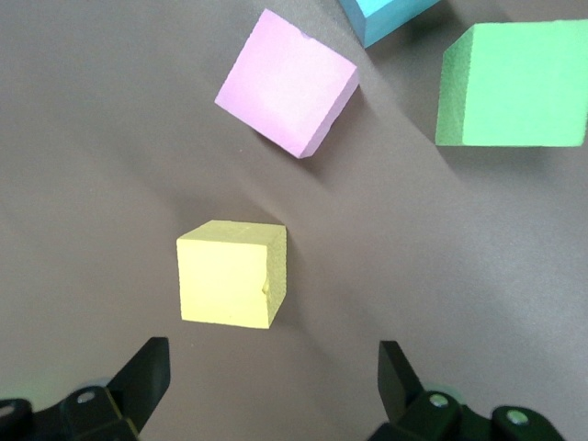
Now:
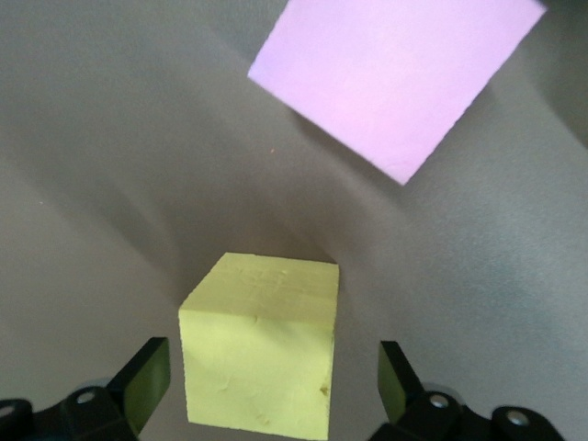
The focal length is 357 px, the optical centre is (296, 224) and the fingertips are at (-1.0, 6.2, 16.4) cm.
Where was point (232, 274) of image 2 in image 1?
[213, 228]
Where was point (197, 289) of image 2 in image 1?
[189, 233]
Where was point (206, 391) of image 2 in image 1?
[192, 296]
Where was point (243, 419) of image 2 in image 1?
[216, 315]
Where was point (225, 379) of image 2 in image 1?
[204, 286]
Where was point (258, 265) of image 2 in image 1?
[231, 225]
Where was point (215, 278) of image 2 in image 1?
[201, 229]
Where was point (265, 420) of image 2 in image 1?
[229, 314]
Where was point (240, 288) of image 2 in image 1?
[216, 233]
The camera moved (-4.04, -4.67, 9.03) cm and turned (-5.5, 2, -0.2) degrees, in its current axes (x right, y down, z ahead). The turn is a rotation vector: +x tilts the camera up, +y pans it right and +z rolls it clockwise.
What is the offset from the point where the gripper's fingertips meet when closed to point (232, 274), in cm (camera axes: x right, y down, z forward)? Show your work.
In image 1: (213, 228)
Lens distortion: small
With the camera's turn undone = (213, 228) rotated by (5.5, -2, 0.2) degrees = (199, 193)
Parallax in y = 193 − 274 = -81 px
Pixels from centre = 193 − 224 = -31 px
Depth = (focal length × move down − pixels from centre × move ahead) ÷ parallax = (357 × (-4.67) − (-31) × 9.03) ÷ (-81) = (-1667.19 − (-279.93)) ÷ (-81) = -1387.26 ÷ (-81) = 17.1 cm
Right of the camera = (x − centre x) × depth ÷ focal length = (232 − 296) × 17.1 ÷ 357 = -3.1 cm
Down from the camera = (y − centre y) × depth ÷ focal length = (274 − 224) × 17.1 ÷ 357 = 2.4 cm
Offset = (right, down, depth) − fingertips = (-3.1, 2.4, 17.1) − (-1.0, 6.2, 16.4) = (-2.1, -3.8, 0.7) cm
Between the fingers? no
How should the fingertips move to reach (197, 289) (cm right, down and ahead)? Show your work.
In image 1: (189, 233)
Lens distortion: small
With the camera's turn undone = (189, 233) rotated by (5.5, -2, 0.2) degrees = (175, 198)
Parallax in y = 198 − 289 = -91 px
Pixels from centre = 198 − 224 = -26 px
Depth = (focal length × move down − pixels from centre × move ahead) ÷ parallax = (357 × (-4.67) − (-26) × 9.03) ÷ (-91) = (-1667.19 − (-234.78)) ÷ (-91) = -1432.41 ÷ (-91) = 15.7 cm
Right of the camera = (x − centre x) × depth ÷ focal length = (197 − 296) × 15.7 ÷ 357 = -4.4 cm
Down from the camera = (y − centre y) × depth ÷ focal length = (289 − 224) × 15.7 ÷ 357 = 2.9 cm
Offset = (right, down, depth) − fingertips = (-4.4, 2.9, 15.7) − (-1.0, 6.2, 16.4) = (-3.4, -3.3, -0.7) cm
Between the fingers? no
